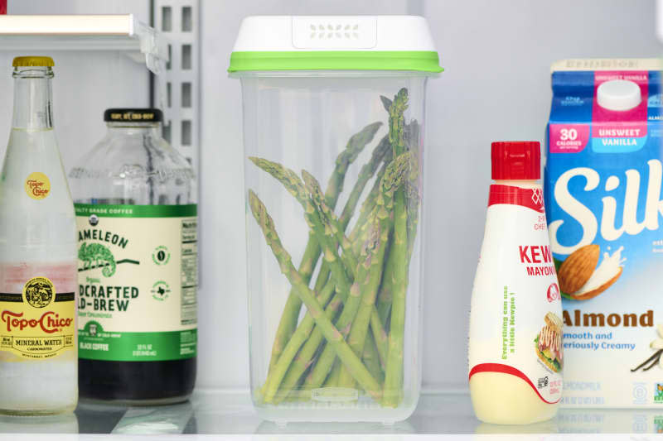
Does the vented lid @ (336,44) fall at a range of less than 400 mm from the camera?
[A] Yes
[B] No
B
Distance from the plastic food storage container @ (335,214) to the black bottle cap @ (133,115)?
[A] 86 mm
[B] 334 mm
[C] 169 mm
C
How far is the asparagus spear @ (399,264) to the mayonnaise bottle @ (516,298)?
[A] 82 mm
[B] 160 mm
A
